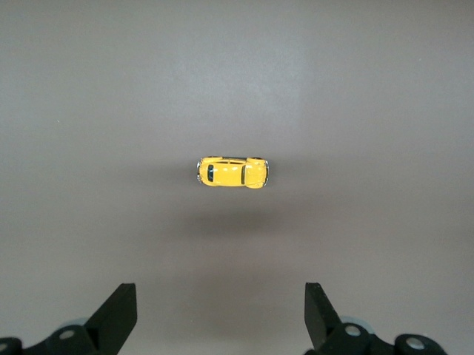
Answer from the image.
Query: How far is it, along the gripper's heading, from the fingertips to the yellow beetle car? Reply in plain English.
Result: The yellow beetle car: 27.6 centimetres.
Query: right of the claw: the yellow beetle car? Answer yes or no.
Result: No.
